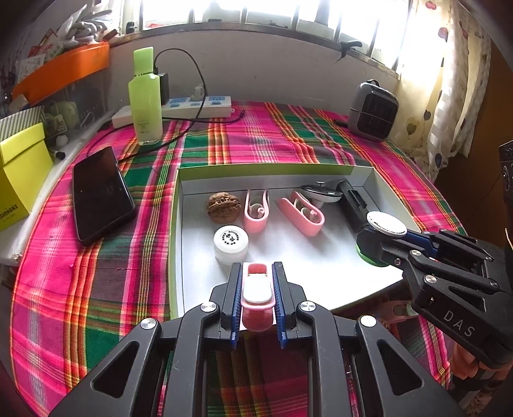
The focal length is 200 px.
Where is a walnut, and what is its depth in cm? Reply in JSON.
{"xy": [223, 207], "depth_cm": 16.7}
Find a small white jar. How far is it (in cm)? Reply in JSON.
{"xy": [231, 242], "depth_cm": 14.8}
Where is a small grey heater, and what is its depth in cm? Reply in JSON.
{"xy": [374, 110], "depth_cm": 33.3}
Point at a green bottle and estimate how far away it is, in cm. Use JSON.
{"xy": [146, 96], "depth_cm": 20.7}
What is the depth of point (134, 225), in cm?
16.8
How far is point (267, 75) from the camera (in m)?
0.45
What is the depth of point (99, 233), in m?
0.15
